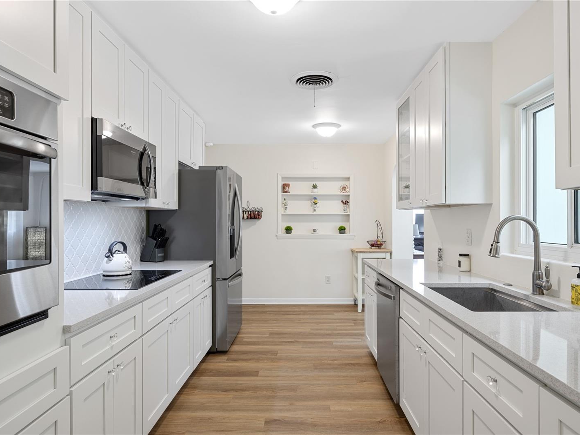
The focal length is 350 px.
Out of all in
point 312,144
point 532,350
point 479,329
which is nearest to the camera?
point 532,350

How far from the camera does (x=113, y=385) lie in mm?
1666

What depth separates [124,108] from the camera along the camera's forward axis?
2403mm

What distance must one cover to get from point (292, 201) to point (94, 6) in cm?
392

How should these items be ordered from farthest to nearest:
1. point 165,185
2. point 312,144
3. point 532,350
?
point 312,144, point 165,185, point 532,350

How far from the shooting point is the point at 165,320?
229 cm

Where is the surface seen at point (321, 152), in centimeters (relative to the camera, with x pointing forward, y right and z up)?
(560, 51, 103)

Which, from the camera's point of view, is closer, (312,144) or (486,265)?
(486,265)

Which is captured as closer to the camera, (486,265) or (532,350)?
(532,350)

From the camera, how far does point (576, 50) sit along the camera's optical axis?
1.17 metres

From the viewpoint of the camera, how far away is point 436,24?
2173mm

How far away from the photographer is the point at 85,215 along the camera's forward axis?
2543mm

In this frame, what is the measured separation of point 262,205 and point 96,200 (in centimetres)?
323

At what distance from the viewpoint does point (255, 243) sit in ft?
18.3

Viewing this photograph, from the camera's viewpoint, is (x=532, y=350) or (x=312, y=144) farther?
(x=312, y=144)

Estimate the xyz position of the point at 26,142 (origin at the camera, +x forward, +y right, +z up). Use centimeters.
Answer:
(109, -79, 23)

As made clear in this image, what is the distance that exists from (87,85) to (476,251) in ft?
8.95

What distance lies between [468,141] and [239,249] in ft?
8.27

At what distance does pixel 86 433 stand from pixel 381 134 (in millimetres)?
4542

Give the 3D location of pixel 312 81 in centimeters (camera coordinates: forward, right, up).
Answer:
(302, 19, 116)

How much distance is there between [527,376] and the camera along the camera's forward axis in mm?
981

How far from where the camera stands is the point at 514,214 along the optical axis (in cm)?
226

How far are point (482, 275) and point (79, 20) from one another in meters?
2.93
